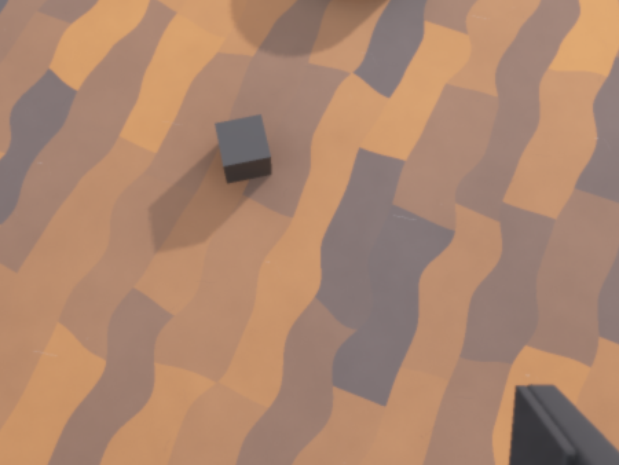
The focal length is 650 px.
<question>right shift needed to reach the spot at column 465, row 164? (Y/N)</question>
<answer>Y</answer>
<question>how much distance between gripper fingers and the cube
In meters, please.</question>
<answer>0.277 metres</answer>
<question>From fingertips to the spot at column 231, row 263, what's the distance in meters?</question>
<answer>0.276 metres</answer>
